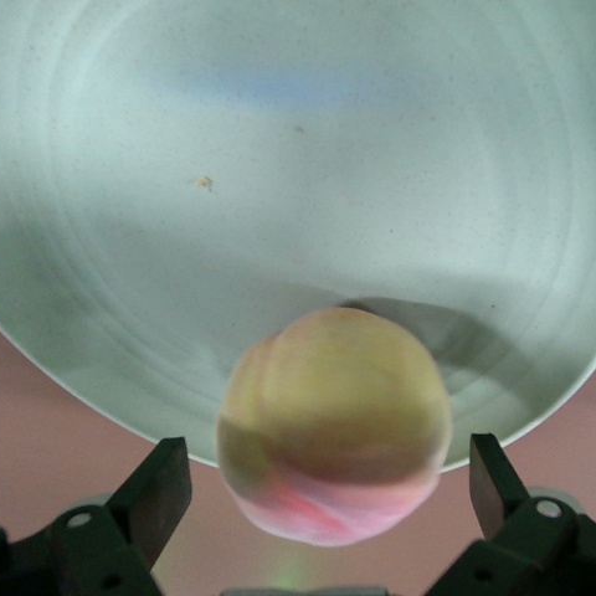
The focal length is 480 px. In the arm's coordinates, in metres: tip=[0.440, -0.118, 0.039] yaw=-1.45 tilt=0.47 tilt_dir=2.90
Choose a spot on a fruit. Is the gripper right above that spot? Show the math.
Fruit: pixel (335, 428)
Spot straight below the gripper: (330, 474)
Gap right in the image ≈ 0.006 m
Gap up in the image ≈ 0.035 m
Image right, in the arm's axes = (cos(yaw), sin(yaw)) = (cos(-1.45), sin(-1.45)) = (0.121, -0.993)
Image up, in the arm's axes = (-sin(yaw), cos(yaw)) = (0.993, 0.121)
Move = gap right × image right + gap up × image up = 0.006 × (0.121, -0.993) + 0.035 × (0.993, 0.121) = (0.035, -0.002) m
New position = tip + move = (0.440, -0.118) + (0.035, -0.002) = (0.475, -0.120) m
Length of the move = √(0.035² + (-0.002)²) = 0.035 m
Lined up (within 0.02 m)? 0.035 ≥ 0.02, so no
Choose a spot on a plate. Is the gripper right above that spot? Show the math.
Plate: pixel (194, 174)
Spot straight below the gripper: (330, 474)
Gap right in the image ≈ -0.051 m
Gap up in the image ≈ 0.089 m
Image right, in the arm's axes = (cos(yaw), sin(yaw)) = (cos(-1.45), sin(-1.45)) = (0.121, -0.993)
Image up, in the arm's axes = (-sin(yaw), cos(yaw)) = (0.993, 0.121)
Move = gap right × image right + gap up × image up = -0.051 × (0.121, -0.993) + 0.089 × (0.993, 0.121) = (0.082, 0.061) m
New position = tip + move = (0.440, -0.118) + (0.082, 0.061) = (0.522, -0.057) m
Length of the move = √(0.082² + 0.061²) = 0.102 m
Lined up (within 0.02 m)? 0.102 ≥ 0.02, so no
